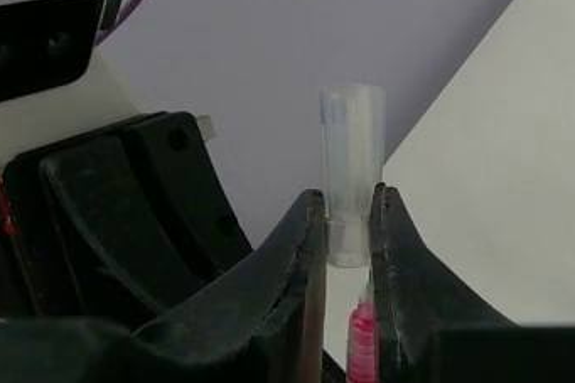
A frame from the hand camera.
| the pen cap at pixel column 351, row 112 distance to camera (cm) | 14 |
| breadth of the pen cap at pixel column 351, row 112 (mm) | 12 |
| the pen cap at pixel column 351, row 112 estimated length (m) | 0.04 |
